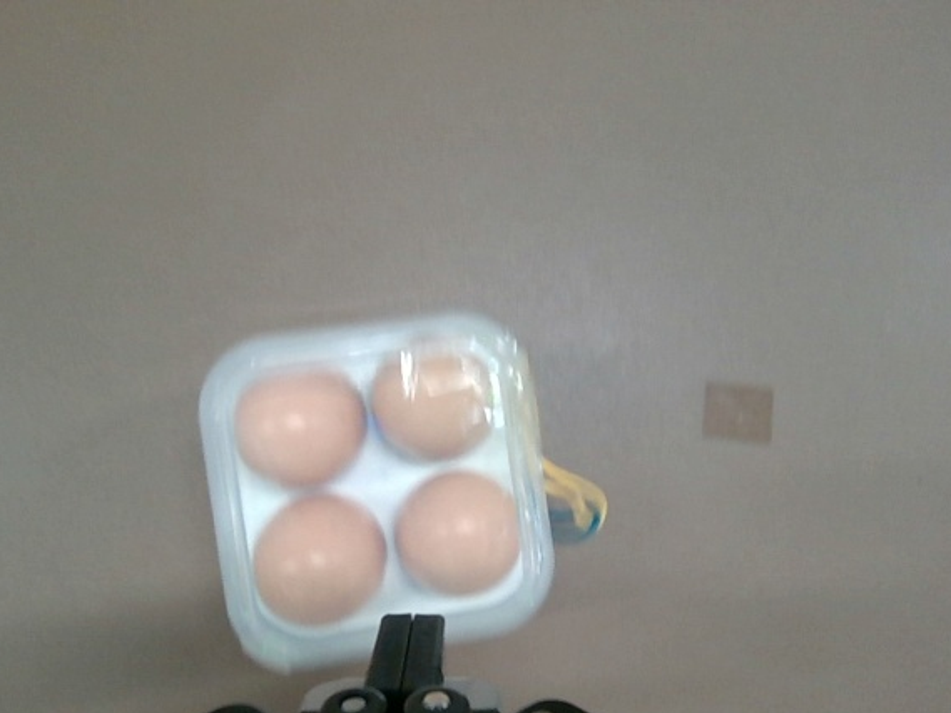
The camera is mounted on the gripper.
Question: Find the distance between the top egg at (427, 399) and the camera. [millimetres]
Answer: Around 197 millimetres.

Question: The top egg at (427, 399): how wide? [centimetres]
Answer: It measures about 3.7 centimetres.

